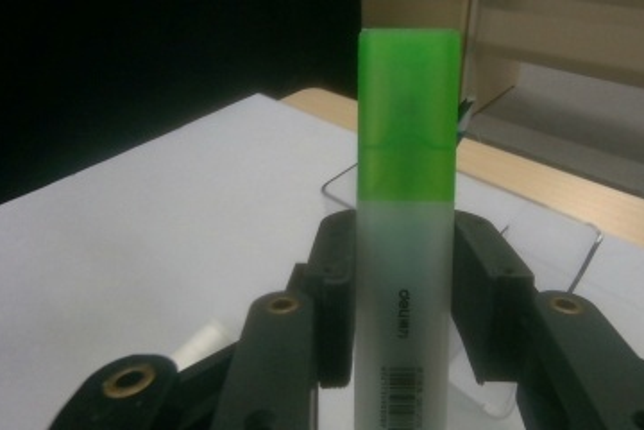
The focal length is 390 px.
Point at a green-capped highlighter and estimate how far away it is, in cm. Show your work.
Location: (408, 63)
Endpoints: (358, 228), (451, 231)
Size in pixels = sqrt((451 - 358)**2 + (231 - 228)**2) = 93 px
Actual size ~ 1.9 cm
Depth = focal length * actual size / size in pixels = 390 * 1.9 / 93 = 8.0 cm
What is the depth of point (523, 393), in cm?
6.9
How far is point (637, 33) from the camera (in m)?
1.238
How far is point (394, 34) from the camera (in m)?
0.074
